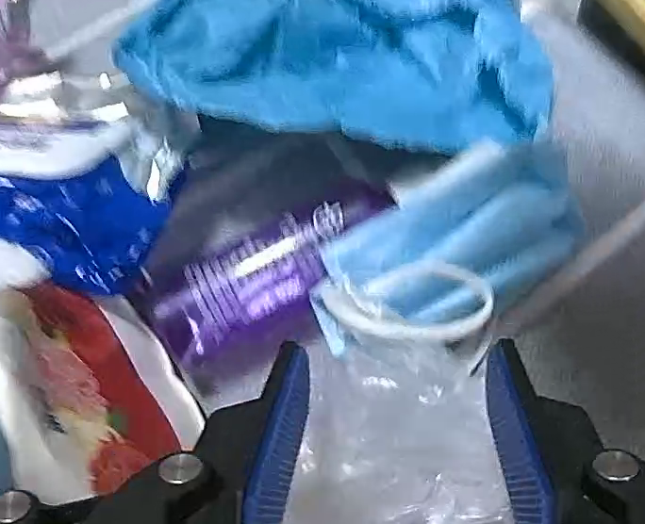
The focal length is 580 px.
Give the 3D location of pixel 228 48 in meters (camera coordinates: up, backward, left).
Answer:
(0.084, -0.219, 0.039)

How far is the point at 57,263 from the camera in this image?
0.580ft

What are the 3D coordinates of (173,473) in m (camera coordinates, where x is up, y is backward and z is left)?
(-0.030, -0.078, 0.022)

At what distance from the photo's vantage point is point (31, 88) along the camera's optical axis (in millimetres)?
265

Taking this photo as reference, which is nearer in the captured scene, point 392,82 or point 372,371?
point 372,371

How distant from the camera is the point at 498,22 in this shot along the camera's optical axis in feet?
0.723

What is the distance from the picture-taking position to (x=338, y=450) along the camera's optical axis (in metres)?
0.172

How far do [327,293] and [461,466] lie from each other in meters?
0.068

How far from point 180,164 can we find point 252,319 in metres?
0.078

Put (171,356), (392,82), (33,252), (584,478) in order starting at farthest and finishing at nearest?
(392,82) > (171,356) > (33,252) > (584,478)

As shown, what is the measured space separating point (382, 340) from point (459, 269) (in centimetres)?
3.6

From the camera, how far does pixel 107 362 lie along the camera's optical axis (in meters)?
0.171

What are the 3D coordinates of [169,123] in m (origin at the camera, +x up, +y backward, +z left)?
(0.057, -0.233, 0.065)

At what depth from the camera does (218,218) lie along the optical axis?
22.3 centimetres

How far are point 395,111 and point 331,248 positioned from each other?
0.061m

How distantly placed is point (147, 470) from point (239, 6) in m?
0.198

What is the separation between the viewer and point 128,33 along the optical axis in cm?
21.9

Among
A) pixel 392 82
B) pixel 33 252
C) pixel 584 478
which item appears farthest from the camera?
pixel 392 82

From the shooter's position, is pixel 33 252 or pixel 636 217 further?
pixel 636 217

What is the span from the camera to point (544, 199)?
7.33 inches

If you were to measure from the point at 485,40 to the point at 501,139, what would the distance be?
5.0cm

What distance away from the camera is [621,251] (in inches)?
7.80

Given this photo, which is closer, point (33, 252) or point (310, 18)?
point (33, 252)
